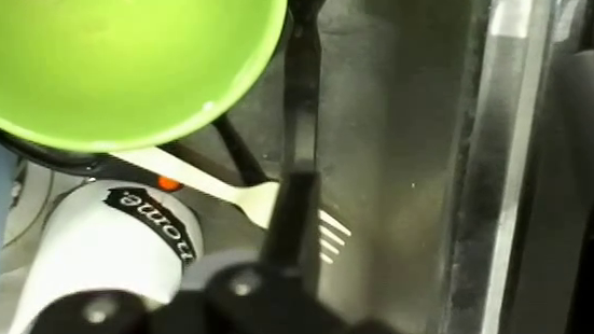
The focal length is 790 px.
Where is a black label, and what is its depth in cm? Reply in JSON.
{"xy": [129, 199], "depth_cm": 40.6}
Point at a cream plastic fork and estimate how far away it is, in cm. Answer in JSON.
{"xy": [254, 199], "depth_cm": 44.2}
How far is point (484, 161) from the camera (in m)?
0.320
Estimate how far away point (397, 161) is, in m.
0.406
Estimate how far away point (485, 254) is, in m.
0.339
